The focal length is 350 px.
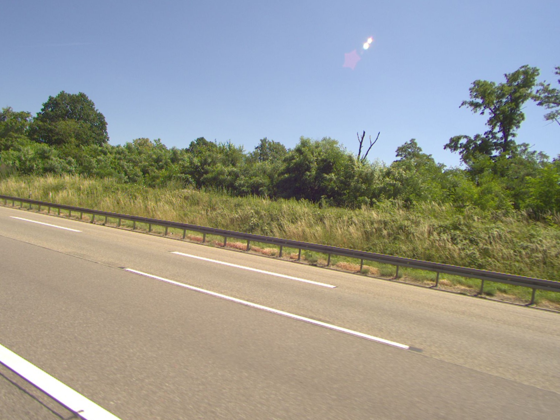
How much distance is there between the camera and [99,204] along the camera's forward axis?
2587cm

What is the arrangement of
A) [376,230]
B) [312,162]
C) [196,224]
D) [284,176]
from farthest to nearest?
[284,176]
[312,162]
[196,224]
[376,230]

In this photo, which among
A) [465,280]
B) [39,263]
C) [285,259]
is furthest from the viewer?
[285,259]

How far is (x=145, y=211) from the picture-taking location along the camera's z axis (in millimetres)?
22873

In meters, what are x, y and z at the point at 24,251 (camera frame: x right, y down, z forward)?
(-6.29, 0.99, 8.12)

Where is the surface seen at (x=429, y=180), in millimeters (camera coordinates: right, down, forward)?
(10487, -1997, 25151)

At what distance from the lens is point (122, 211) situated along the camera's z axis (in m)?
23.5

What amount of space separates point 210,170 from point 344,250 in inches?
840

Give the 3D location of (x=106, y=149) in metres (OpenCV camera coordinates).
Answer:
(-20.53, -6.81, 39.81)

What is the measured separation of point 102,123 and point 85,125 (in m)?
11.7

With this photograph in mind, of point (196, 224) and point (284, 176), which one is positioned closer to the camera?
point (196, 224)

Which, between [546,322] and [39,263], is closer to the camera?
[39,263]

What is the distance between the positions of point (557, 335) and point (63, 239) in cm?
1398

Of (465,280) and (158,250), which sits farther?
(465,280)

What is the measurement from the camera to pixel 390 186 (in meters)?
21.9

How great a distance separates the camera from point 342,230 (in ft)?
55.2

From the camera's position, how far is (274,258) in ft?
49.4

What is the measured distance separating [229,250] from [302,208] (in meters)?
6.02

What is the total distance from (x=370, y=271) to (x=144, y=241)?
374 inches

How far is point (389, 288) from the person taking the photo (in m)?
10.6

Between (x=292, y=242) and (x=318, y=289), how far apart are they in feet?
20.5

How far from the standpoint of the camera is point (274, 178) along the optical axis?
3076cm

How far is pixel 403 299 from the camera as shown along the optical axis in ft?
30.0
